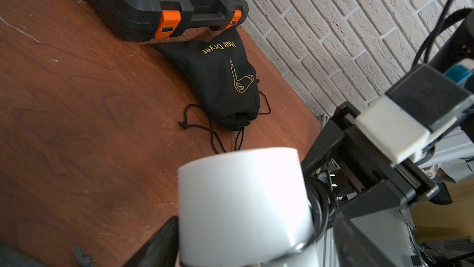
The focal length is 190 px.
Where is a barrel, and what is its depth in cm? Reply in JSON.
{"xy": [239, 203], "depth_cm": 6.9}
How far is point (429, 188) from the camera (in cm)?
15.1
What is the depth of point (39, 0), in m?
0.246
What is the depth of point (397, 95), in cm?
12.0
